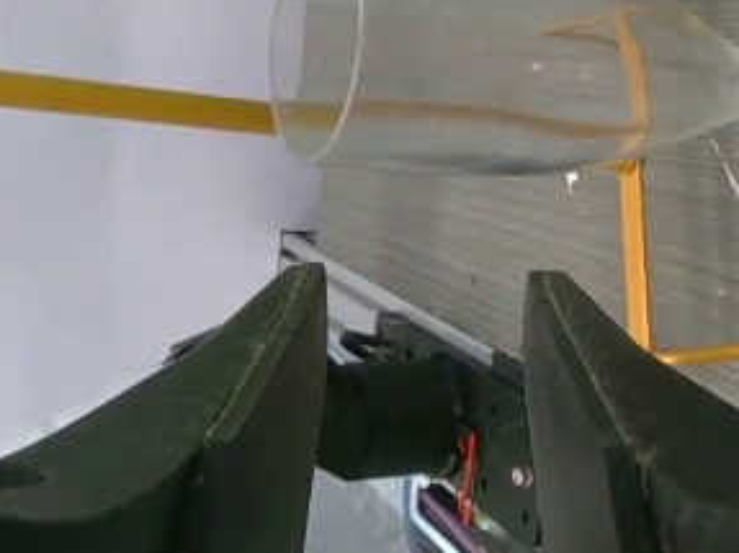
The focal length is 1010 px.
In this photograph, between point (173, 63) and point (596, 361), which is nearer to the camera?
point (596, 361)

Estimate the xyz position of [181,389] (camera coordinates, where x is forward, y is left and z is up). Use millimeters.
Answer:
(100, 18, -11)

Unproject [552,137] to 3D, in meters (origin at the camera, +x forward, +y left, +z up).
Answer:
(0.224, -0.041, 0.031)

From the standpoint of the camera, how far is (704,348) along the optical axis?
0.392 meters

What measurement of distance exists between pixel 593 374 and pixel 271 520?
35 millimetres

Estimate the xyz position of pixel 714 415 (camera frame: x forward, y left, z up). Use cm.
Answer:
(9.0, -3.1, -1.2)

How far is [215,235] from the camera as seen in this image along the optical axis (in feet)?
2.685

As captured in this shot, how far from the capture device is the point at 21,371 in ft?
2.571

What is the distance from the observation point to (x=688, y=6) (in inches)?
15.75

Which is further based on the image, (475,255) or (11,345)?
(11,345)

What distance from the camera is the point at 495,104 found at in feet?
0.693

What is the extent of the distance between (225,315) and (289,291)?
711 mm

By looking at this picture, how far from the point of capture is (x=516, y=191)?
0.522m

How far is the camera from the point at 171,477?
0.076m

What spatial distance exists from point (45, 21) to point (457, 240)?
0.359 metres

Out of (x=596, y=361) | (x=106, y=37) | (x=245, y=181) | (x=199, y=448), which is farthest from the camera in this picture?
(x=245, y=181)

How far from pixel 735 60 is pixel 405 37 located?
0.103m

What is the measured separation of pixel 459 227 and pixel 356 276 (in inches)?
5.87

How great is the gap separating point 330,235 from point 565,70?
54.0cm

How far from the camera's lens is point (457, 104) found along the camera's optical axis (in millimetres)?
206

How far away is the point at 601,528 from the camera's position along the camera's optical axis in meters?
0.079

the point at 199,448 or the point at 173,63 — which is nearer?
the point at 199,448

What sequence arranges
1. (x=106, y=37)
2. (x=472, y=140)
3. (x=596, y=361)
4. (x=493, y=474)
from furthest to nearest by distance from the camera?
(x=106, y=37) → (x=493, y=474) → (x=472, y=140) → (x=596, y=361)
